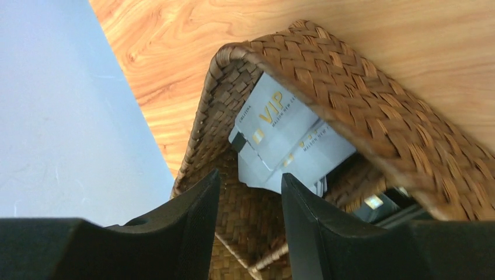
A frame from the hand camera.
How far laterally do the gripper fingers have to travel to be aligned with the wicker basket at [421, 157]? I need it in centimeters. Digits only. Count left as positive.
-7.0
